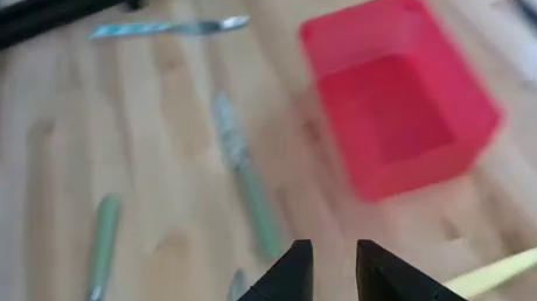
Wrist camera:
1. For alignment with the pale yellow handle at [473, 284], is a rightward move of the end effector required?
yes
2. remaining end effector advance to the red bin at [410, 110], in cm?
Roughly 29 centimetres.
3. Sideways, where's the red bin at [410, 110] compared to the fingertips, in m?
Approximately 0.09 metres to the right.
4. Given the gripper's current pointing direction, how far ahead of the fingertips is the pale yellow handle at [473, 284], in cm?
Close to 15 centimetres.
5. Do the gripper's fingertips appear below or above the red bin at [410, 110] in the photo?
In the photo, the gripper's fingertips are below the red bin at [410, 110].
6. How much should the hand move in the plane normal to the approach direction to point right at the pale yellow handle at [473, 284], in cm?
Move the gripper 12 centimetres to the right and 11 centimetres down.
